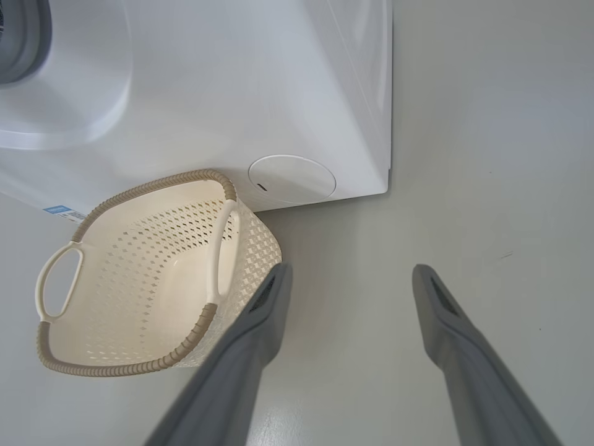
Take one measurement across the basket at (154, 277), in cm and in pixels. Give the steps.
Actual size ≈ 25.3 cm
Endpoints: (68, 373), (235, 189)
Size in pixels = √((235 − 68)² + (373 − 189)²) = 248 px
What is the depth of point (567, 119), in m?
0.37
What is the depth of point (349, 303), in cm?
36.2
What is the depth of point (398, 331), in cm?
32.8
